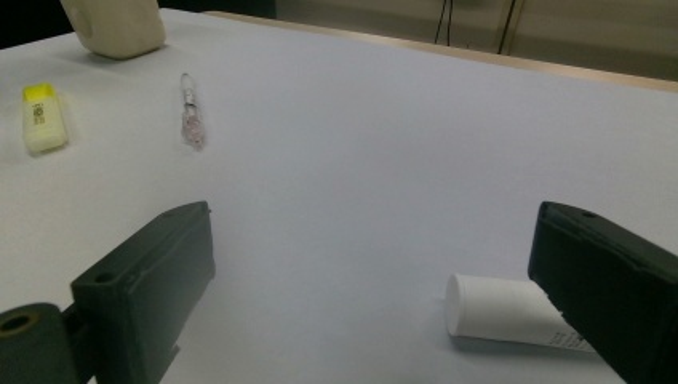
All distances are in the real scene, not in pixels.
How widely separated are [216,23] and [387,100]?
14.15 inches

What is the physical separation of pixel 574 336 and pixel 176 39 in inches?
20.87

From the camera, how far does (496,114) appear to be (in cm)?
29.6

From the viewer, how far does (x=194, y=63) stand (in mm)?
400

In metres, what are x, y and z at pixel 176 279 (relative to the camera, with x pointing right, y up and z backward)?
(-0.033, -0.018, -0.071)

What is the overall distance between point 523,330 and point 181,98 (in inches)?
12.95

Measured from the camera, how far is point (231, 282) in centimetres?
17.0

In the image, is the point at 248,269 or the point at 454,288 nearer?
the point at 454,288

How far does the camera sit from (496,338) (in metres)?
0.14

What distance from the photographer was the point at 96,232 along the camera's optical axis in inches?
7.74

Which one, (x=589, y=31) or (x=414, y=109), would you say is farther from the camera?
(x=589, y=31)

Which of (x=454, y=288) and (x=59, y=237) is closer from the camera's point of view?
(x=454, y=288)

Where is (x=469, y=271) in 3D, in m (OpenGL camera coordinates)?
(0.065, -0.040, -0.172)

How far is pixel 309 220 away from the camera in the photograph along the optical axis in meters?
0.20

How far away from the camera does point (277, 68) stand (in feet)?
1.26

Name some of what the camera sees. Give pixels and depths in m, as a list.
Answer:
- tube (501,312): 0.133 m

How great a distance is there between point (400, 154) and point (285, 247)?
0.11 m

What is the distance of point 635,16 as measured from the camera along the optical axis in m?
1.12
